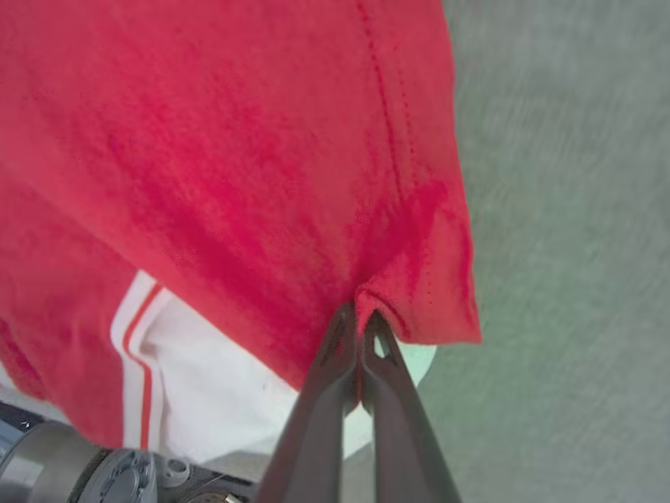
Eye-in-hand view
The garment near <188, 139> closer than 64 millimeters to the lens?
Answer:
No.
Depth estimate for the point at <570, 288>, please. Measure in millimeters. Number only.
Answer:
100
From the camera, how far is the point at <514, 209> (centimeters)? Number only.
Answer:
9.4
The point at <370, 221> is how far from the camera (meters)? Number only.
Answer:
0.094
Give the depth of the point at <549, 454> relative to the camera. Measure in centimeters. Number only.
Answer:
12.1
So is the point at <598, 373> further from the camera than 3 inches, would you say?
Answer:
Yes.
